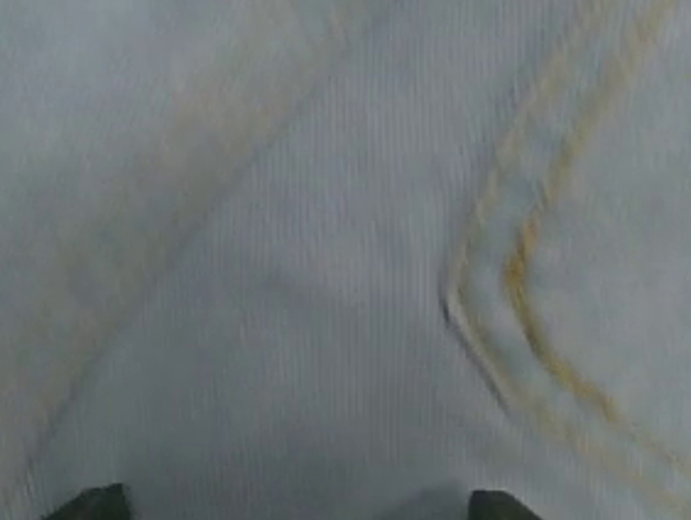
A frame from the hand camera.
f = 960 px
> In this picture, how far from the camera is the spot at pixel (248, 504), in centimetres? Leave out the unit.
14.5
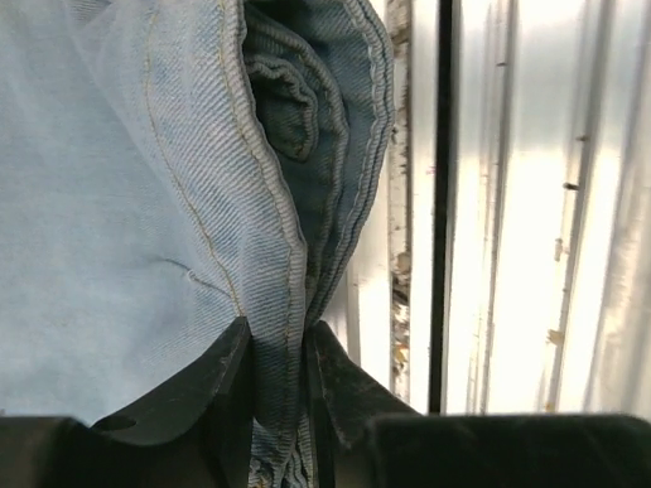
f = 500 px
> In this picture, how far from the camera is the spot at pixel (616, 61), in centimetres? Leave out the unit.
17.2
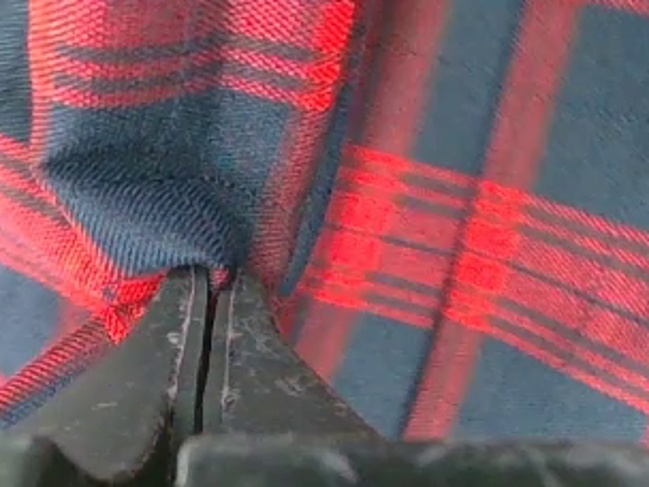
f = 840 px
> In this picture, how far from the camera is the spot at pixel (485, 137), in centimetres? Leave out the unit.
18.2
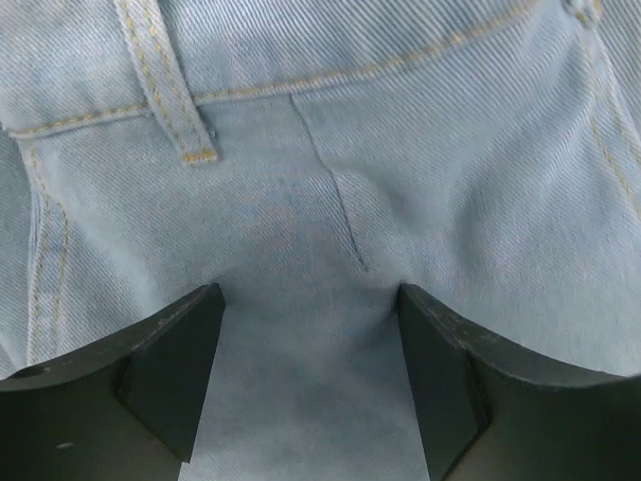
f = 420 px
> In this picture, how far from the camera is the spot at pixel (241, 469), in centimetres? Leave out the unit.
16.4
